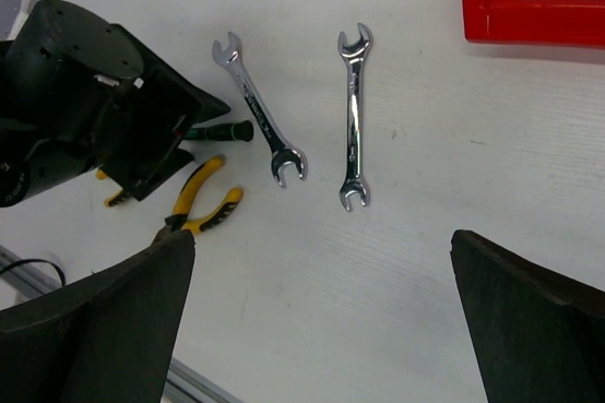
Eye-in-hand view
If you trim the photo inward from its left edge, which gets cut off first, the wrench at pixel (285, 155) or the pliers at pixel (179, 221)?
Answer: The pliers
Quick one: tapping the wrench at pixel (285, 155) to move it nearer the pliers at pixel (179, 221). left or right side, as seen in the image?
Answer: Right
